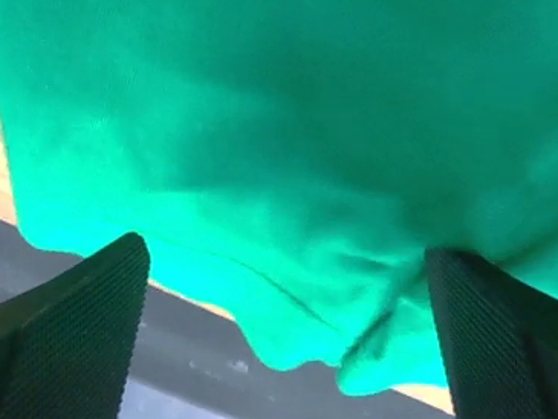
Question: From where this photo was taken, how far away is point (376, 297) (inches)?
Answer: 7 inches.

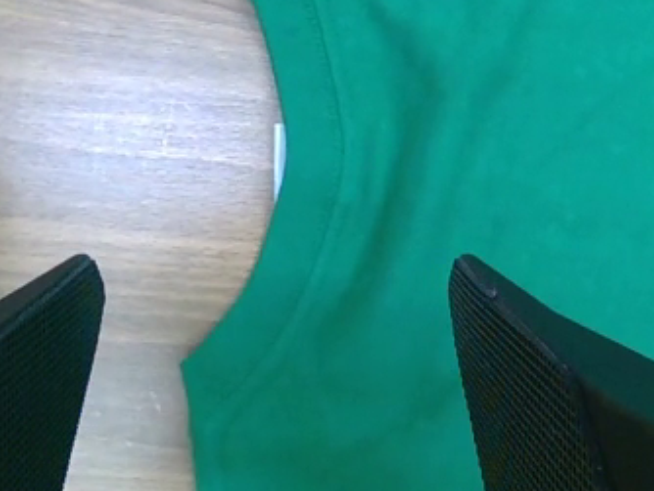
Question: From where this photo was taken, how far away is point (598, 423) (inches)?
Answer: 3 inches.

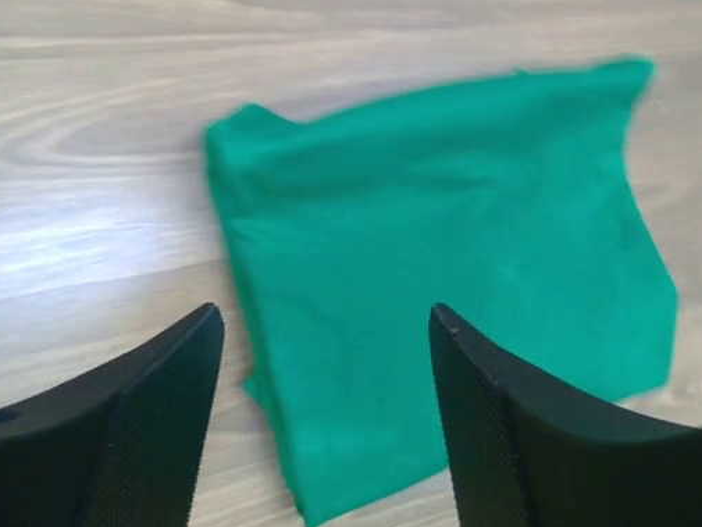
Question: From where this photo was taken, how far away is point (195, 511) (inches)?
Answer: 11 inches.

